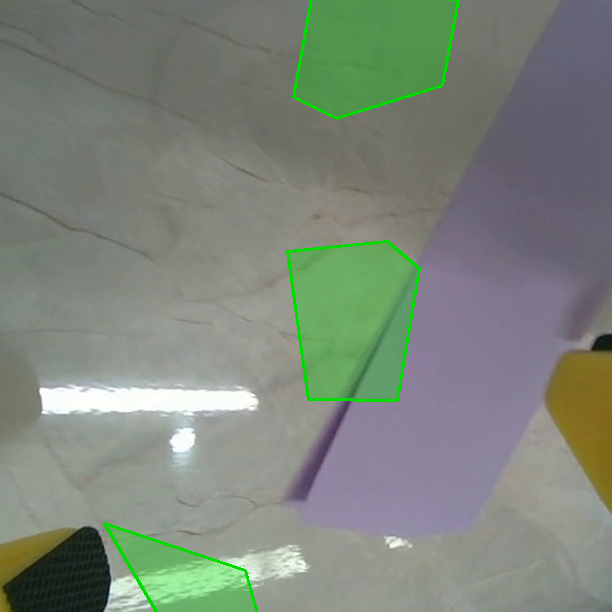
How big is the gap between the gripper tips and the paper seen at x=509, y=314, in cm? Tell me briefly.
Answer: The distance separating the paper seen at x=509, y=314 from the fingertips is 11.7cm.
